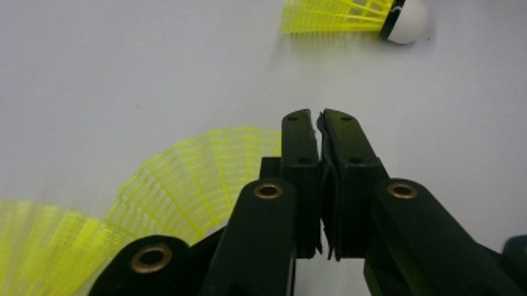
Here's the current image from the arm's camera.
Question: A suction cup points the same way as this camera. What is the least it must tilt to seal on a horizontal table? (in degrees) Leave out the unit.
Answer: 30

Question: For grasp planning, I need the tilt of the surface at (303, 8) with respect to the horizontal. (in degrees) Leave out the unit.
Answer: 87

